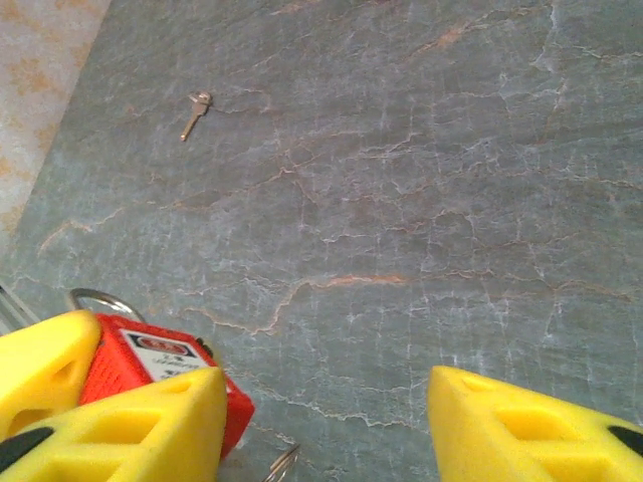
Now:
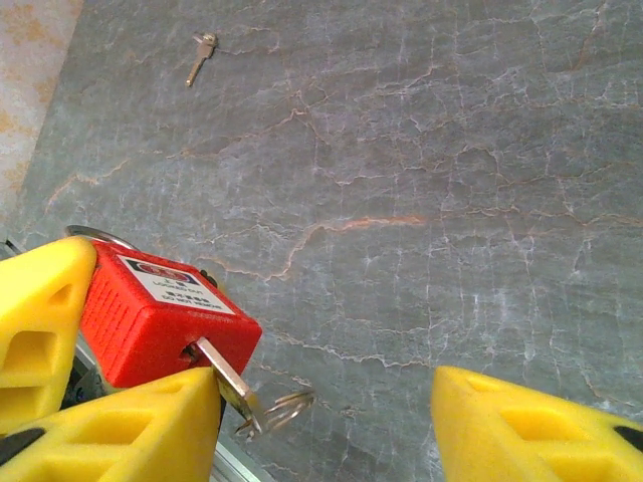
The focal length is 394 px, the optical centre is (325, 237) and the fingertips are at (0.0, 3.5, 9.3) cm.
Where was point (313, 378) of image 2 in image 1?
[298, 435]
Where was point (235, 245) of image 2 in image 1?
[223, 298]
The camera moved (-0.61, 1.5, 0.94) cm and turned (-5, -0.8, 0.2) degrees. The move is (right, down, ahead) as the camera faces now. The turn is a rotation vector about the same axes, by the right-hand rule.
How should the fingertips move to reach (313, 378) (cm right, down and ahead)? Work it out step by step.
Match in image 1: (298, 435)
Lens distortion: small, but there's too little parallax to triangulate reliably
Estimated depth ~ 25.2 cm
Right of the camera = (x - centre x) * depth / focal length = (313 - 325) * 25.2 / 394 = -0.8 cm
Down from the camera = (y - centre y) * depth / focal length = (378 - 237) * 25.2 / 394 = 9.0 cm
Offset = (right, down, depth) - fingertips = (-0.8, 9.0, 25.2) - (0.0, 3.5, 9.3) = (-0.8, 5.5, 15.9) cm
If I closed now, would that point be between the fingertips? no
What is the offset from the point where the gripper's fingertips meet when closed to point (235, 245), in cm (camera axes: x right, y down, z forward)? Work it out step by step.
Match in image 1: (223, 298)
Lens distortion: small
Corrected for the turn = (223, 298) rotated by (5, 0.8, -0.2) degrees = (230, 263)
Shift in y = 263 - 245 = 18 px
Pixels from centre = 263 - 237 = 26 px
Depth = (focal length * move down - pixels from centre * move ahead) / shift = (394 * 1.5 - 26 * 0.94) / 18 = (591 - 24.44) / 18 = 566.56 / 18 = 31.5 cm
Right of the camera = (x - centre x) * depth / focal length = (235 - 325) * 31.5 / 394 = -7.2 cm
Down from the camera = (y - centre y) * depth / focal length = (245 - 237) * 31.5 / 394 = 0.6 cm
Offset = (right, down, depth) - fingertips = (-7.2, 0.6, 31.5) - (0.0, 3.5, 9.3) = (-7.2, -2.9, 22.2) cm
If I closed now, would that point be between the fingertips? no
